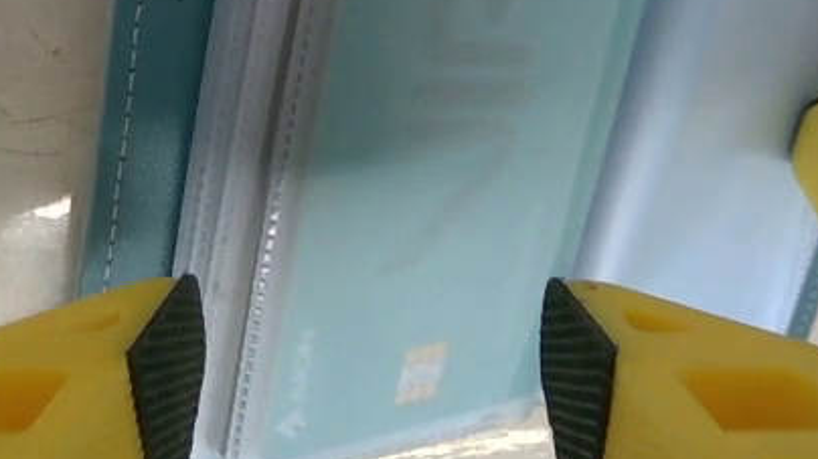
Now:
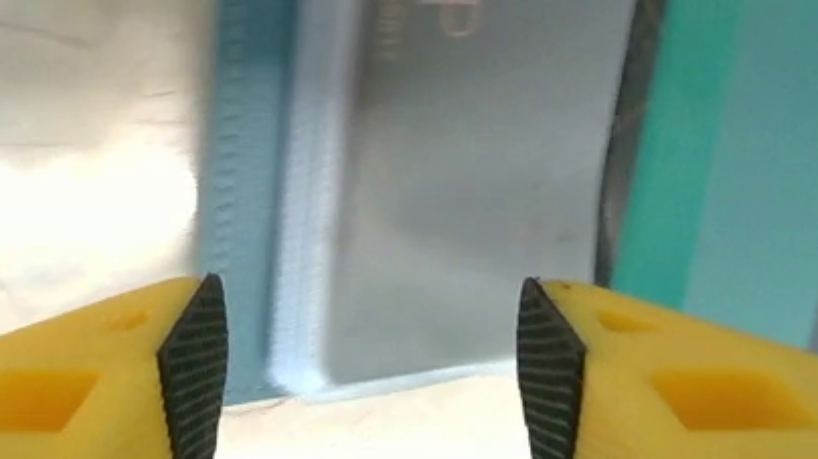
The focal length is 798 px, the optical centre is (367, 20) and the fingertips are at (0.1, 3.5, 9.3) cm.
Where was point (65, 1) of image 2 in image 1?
out of view
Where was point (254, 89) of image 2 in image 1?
[150, 122]
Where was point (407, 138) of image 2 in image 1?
[359, 183]
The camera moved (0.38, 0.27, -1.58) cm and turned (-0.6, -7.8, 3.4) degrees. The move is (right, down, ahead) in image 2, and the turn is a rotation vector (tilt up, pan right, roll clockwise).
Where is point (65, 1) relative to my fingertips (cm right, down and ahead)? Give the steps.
Same point in image 1: out of view, so can't triangulate
Depth by eye: about 11.8 cm
Right of the camera = (x - centre x) * depth / focal length = (65 - 367) * 11.8 / 798 = -4.5 cm
Down from the camera = (y - centre y) * depth / focal length = (1 - 20) * 11.8 / 798 = -0.3 cm
Offset = (right, down, depth) - fingertips = (-4.5, -0.3, 11.8) - (0.1, 3.5, 9.3) = (-4.6, -3.8, 2.5) cm
If I closed now, would that point be between the fingertips? no
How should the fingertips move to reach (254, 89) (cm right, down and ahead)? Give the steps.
Same point in image 1: (150, 122)
Lens distortion: small
Without the rotation = (150, 122) rotated by (0.6, 7.8, -3.4) degrees = (269, 120)
Parallax in y = 120 - 89 = 31 px
Pixels from centre = 120 - 20 = 100 px
Depth = (focal length * move down - pixels from centre * move ahead) / parallax = (798 * 0.27 - 100 * (-1.58)) / 31 = (215.46 - (-158)) / 31 = 373.46 / 31 = 12.0 cm
Right of the camera = (x - centre x) * depth / focal length = (254 - 367) * 12.0 / 798 = -1.7 cm
Down from the camera = (y - centre y) * depth / focal length = (89 - 20) * 12.0 / 798 = 1.0 cm
Offset = (right, down, depth) - fingertips = (-1.7, 1.0, 12.0) - (0.1, 3.5, 9.3) = (-1.8, -2.5, 2.7) cm
If I closed now, would that point be between the fingertips? no
